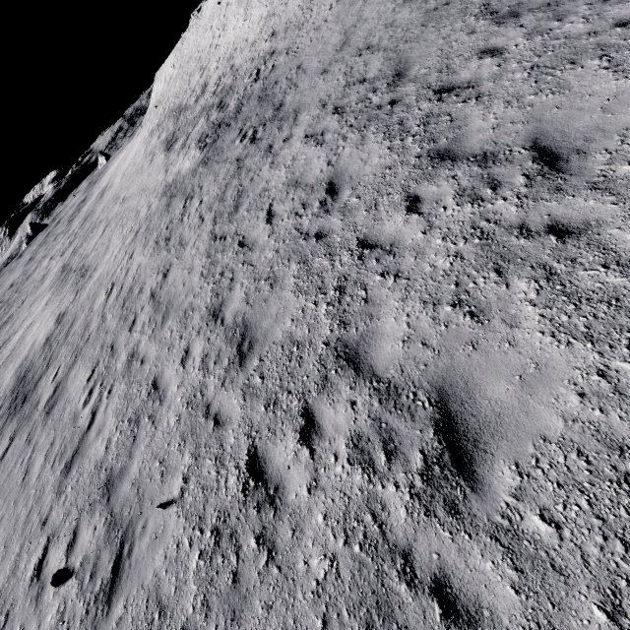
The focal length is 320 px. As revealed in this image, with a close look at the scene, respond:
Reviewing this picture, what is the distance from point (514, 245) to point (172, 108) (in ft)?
129

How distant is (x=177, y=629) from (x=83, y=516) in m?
3.86

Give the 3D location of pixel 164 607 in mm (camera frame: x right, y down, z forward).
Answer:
(-2055, 4009, 4312)

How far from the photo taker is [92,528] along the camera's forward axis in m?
6.11

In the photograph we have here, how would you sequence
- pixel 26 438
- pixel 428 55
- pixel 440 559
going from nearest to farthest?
1. pixel 440 559
2. pixel 428 55
3. pixel 26 438

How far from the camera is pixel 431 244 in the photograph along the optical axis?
4.86 m

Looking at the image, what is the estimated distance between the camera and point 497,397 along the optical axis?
10.9 feet

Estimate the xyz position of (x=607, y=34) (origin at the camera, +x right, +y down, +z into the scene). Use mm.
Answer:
(4638, -4435, 4988)

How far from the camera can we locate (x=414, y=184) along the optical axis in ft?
18.9

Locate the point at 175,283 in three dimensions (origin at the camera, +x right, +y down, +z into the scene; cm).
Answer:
(-435, -100, 984)

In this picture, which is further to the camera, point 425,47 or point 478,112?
point 425,47

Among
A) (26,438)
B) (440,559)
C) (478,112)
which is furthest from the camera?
(26,438)

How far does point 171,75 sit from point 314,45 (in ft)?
153

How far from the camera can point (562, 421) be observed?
2936mm

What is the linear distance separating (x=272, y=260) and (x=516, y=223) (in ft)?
15.6

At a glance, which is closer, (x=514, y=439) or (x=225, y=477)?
(x=514, y=439)

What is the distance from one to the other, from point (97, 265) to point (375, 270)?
18.9 meters

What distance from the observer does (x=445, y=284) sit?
436 cm

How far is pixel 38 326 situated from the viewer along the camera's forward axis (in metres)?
19.8

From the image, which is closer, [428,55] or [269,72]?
[428,55]

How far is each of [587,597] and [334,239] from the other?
5.61 m

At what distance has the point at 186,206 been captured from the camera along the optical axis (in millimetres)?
13281

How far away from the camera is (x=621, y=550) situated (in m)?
2.37
